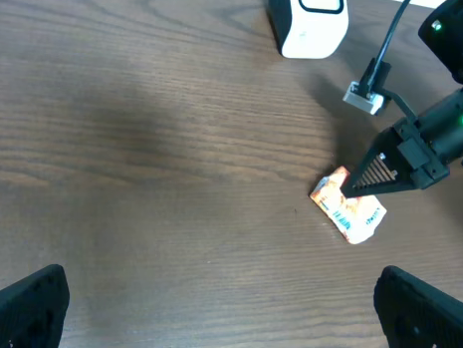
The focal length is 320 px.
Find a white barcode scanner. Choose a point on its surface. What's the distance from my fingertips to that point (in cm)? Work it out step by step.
Where the fingertips would meet: pixel (218, 284), depth ≈ 9.5 cm
White barcode scanner: pixel (309, 10), depth ≈ 40.6 cm
Ahead = object depth - fingertip depth = 40.6 - 9.5 = 31.1 cm
Right of the fingertips ≈ 11.2 cm
Down from the fingertips ≈ -23.4 cm
Total distance = √(ahead² + right² + down²) = √(31.1² + 11.2² + (-23.4)²) = 40.5 cm
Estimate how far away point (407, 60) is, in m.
0.535
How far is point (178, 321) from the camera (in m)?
0.292
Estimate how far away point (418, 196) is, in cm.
43.2
